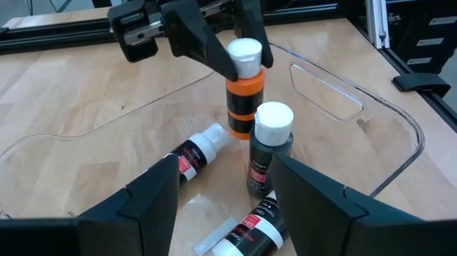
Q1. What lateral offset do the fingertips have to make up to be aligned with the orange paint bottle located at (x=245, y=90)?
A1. Something like 2.3 cm to the right.

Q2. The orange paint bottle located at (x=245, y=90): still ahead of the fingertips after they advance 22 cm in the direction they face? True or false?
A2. false

